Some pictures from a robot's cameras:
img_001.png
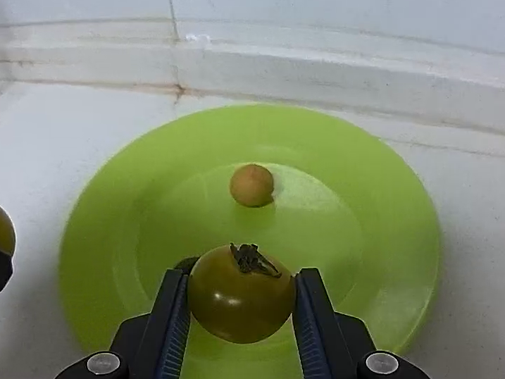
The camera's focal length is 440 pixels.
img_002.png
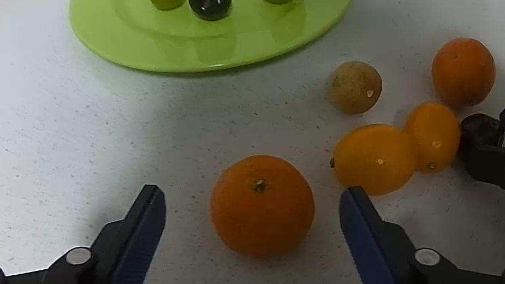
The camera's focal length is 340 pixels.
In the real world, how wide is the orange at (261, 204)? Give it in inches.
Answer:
1.5
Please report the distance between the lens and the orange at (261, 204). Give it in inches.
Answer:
4.5
